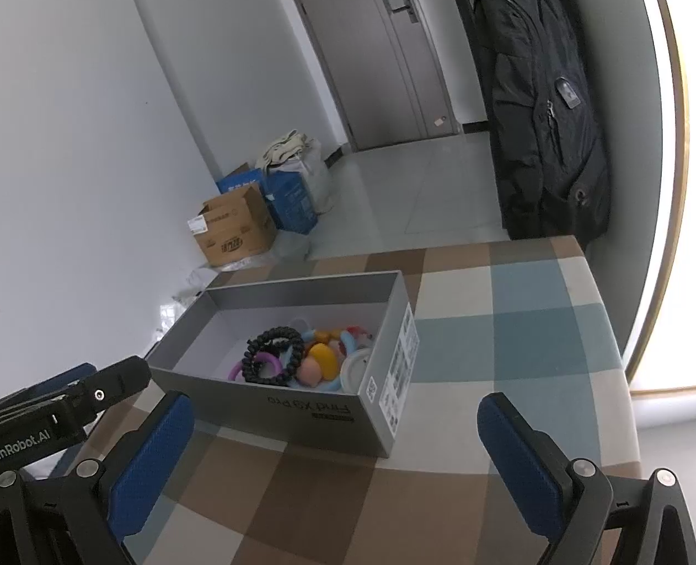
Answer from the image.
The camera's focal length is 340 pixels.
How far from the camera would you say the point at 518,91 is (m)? 0.328m
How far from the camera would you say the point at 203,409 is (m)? 0.220m
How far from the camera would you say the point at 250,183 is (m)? 1.332m
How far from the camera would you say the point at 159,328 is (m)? 1.074m
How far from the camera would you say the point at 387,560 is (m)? 0.123m
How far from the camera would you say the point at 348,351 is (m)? 0.222m
